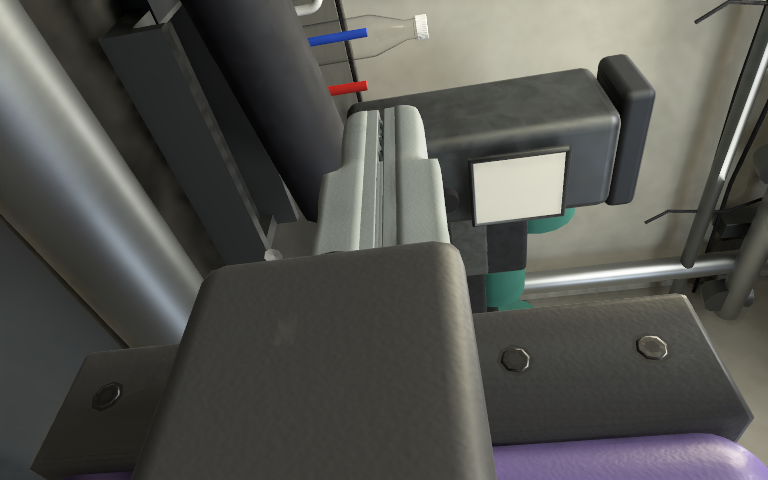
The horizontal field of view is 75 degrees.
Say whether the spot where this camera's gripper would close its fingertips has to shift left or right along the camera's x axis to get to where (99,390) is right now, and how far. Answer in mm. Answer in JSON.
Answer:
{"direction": "left", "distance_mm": 45}

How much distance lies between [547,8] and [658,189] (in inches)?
65.96

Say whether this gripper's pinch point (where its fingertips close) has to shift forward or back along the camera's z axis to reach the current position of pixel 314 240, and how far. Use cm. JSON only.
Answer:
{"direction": "back", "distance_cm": 4.7}

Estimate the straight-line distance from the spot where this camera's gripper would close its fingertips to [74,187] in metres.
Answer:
0.155

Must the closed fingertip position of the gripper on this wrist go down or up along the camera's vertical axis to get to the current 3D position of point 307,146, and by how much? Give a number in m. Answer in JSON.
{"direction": "up", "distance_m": 0.045}

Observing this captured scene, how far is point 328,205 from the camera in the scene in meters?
0.116

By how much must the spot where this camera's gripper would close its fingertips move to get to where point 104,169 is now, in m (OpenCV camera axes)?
(-0.132, -0.004, 0.076)

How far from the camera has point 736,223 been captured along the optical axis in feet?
11.875

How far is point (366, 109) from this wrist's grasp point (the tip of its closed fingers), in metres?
1.088

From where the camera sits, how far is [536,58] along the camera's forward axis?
2969mm

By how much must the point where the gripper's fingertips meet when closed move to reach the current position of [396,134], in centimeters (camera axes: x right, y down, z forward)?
(0.2, 0.1, -2.3)

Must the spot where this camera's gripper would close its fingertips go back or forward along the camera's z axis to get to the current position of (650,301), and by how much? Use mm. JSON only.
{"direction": "back", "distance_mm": 85}

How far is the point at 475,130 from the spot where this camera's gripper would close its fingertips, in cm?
94.6

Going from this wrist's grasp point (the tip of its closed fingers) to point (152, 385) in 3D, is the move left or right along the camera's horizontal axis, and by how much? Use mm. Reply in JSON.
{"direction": "left", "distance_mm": 37}

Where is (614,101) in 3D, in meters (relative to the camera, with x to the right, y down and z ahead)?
(0.494, -0.297, 1.065)

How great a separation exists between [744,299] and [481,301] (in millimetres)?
2397

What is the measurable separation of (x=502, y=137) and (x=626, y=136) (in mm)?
274

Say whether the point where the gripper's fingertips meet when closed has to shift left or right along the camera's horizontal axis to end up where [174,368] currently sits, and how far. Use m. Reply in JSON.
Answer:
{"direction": "left", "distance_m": 0.023}

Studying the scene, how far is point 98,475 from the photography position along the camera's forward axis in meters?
0.068

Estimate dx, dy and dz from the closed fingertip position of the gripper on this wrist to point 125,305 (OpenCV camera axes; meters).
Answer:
(-0.141, 0.064, 0.114)
